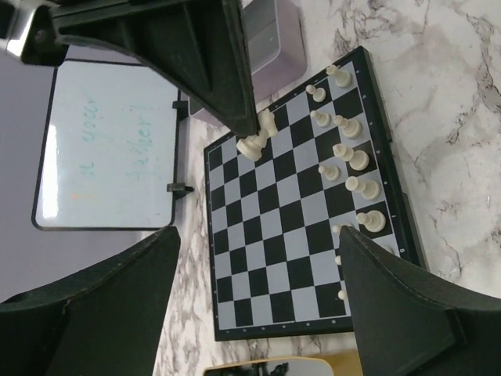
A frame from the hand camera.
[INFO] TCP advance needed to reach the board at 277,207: 16.3 centimetres
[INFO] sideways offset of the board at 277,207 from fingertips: right by 1.2 centimetres
